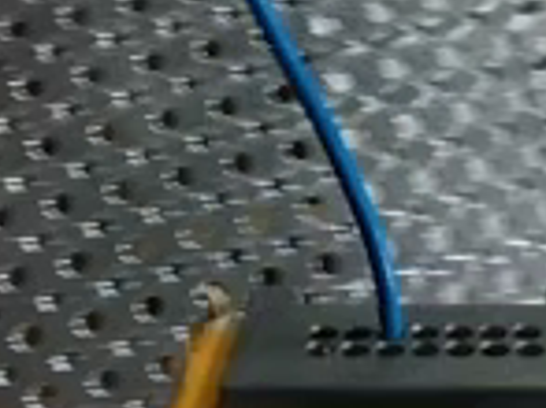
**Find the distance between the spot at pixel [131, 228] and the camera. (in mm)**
It's about 376 mm away.

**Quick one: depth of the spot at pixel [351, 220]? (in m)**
The camera is 0.375 m from the spot at pixel [351, 220].

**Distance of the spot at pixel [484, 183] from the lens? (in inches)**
Approximately 14.7 in.

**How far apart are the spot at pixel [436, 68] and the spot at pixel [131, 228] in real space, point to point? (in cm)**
Estimated: 11.5 cm.

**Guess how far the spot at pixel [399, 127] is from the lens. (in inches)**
Approximately 14.8 in.

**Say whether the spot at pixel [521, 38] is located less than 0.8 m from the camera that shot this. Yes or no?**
yes

